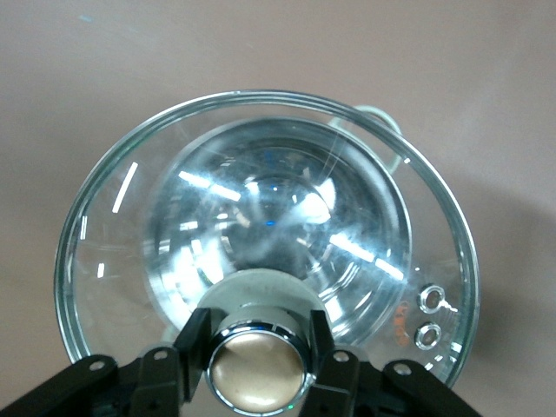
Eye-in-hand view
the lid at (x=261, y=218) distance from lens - 0.230 metres.
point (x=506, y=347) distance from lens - 0.467 metres.
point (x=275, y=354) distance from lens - 0.146 metres.
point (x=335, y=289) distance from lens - 0.231 metres.
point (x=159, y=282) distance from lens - 0.232 metres.
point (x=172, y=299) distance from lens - 0.230 metres.
